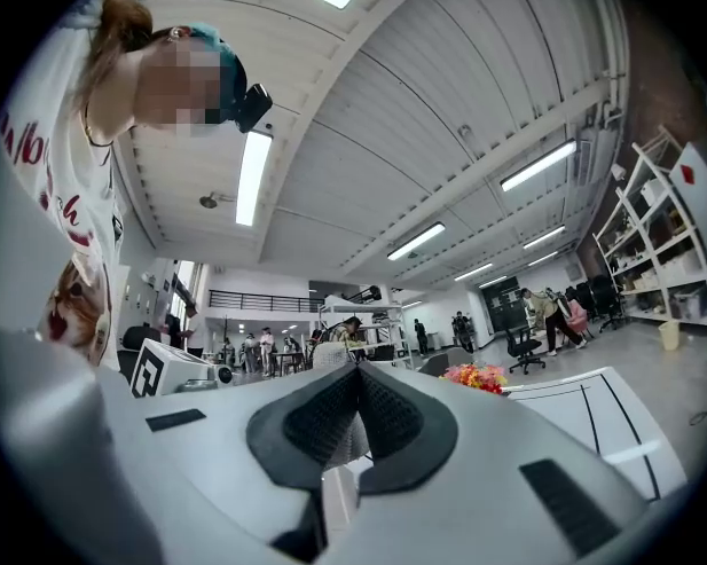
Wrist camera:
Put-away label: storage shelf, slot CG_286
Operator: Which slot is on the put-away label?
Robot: CG_286
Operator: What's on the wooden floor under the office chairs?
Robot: The floor isn't wooden; it's smooth and grey.
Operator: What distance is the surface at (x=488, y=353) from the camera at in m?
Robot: 3.89 m
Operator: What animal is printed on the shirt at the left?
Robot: The shirt has a cat printed on it.
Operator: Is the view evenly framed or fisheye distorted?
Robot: Fisheye distorted, with dark corners
